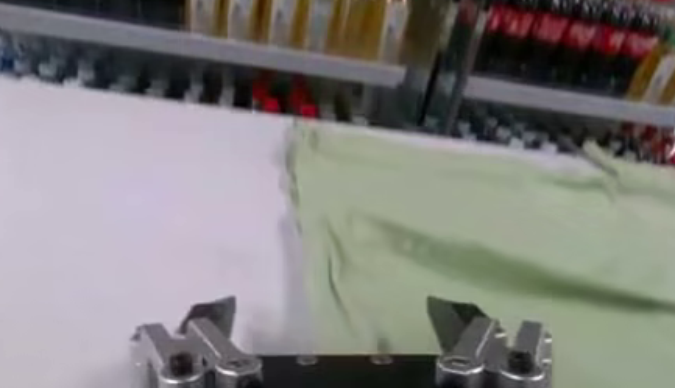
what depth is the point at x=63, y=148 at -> approx. 341 millimetres
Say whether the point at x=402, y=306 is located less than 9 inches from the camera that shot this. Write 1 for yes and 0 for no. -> 0
